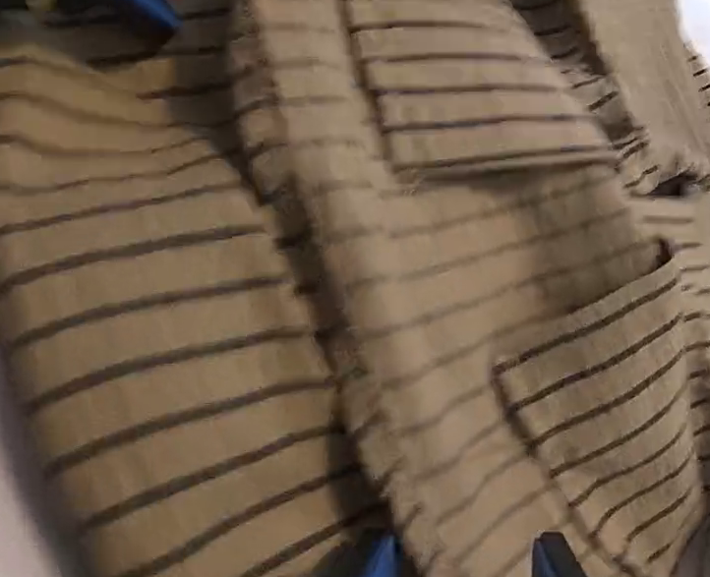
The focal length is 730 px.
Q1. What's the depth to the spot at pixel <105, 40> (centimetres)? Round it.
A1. about 16 centimeters

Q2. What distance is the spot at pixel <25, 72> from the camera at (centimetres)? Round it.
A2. about 14 centimeters

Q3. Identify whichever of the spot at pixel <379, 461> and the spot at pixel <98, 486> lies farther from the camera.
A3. the spot at pixel <379, 461>

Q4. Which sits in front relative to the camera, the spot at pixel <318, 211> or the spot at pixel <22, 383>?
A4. the spot at pixel <22, 383>

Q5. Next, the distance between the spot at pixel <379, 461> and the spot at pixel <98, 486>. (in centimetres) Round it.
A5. about 6 centimeters

